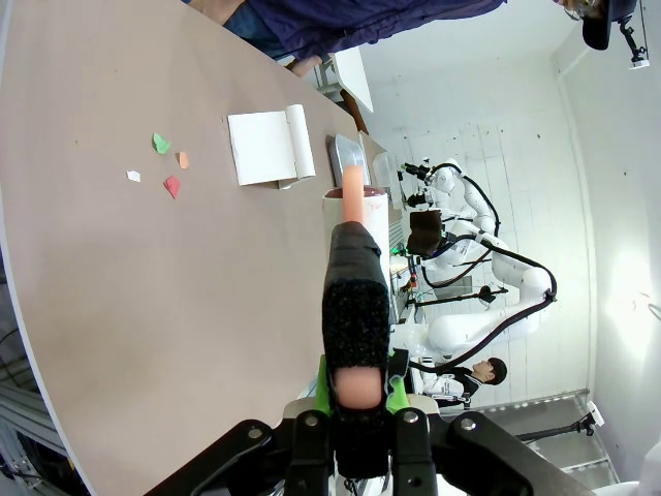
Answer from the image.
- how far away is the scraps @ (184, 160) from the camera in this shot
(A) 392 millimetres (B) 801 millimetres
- A
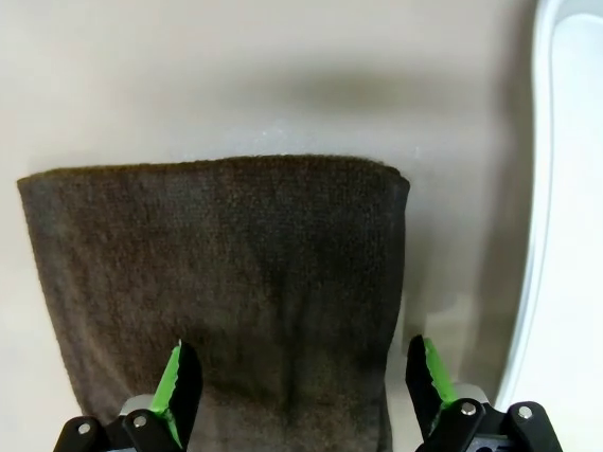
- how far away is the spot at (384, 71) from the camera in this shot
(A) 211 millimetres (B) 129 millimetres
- B
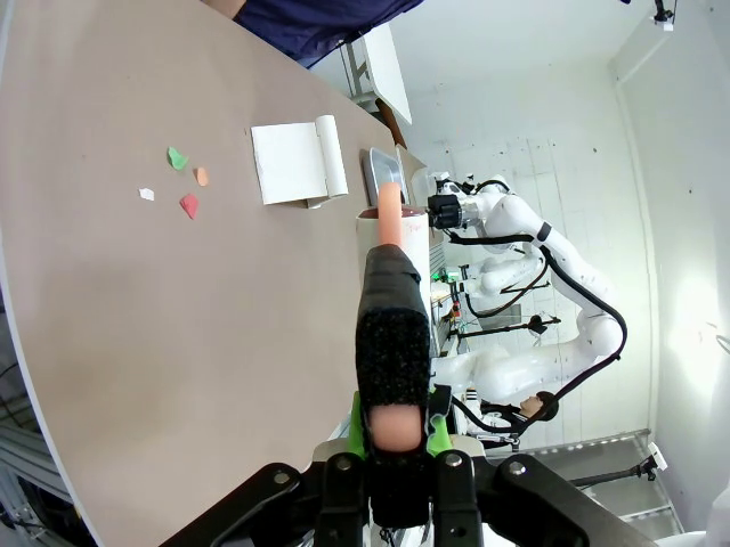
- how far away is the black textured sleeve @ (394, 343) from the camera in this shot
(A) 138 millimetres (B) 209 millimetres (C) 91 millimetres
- C
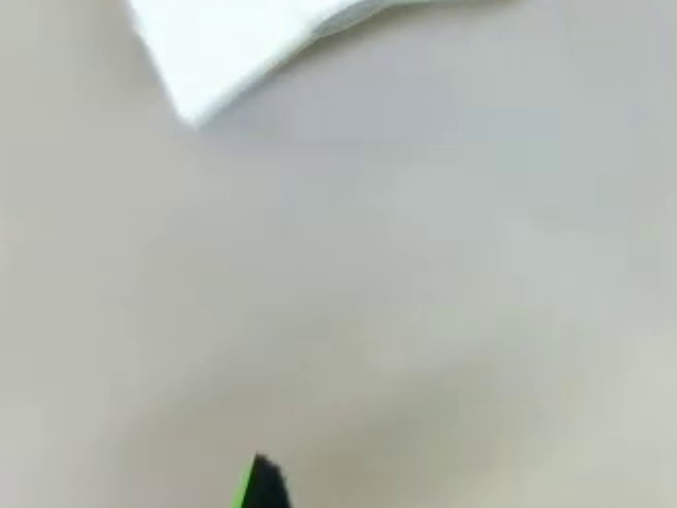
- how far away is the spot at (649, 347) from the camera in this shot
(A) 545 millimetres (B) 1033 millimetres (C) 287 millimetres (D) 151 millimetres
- C
